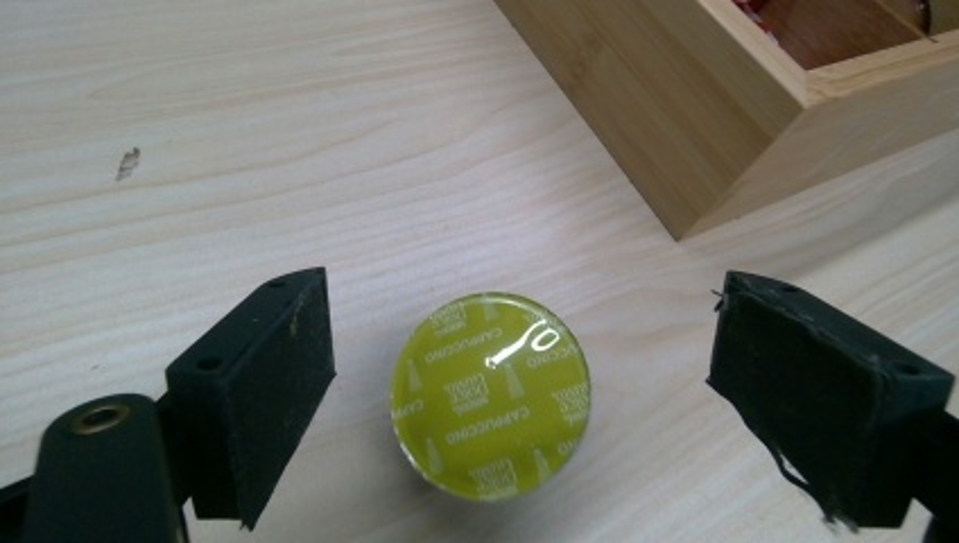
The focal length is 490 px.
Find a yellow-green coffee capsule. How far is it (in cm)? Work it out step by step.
Pixel: (491, 394)
Edge pixels: (443, 489), (537, 303)
Size in pixels = √((537 - 443)² + (489 - 303)²) = 208 px
Actual size ≈ 5.1 cm
Distance = focal length · actual size / size in pixels = 490 · 5.1 / 208 = 12.0 cm
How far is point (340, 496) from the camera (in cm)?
14.1
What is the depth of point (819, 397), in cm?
7.1
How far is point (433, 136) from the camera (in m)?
0.214
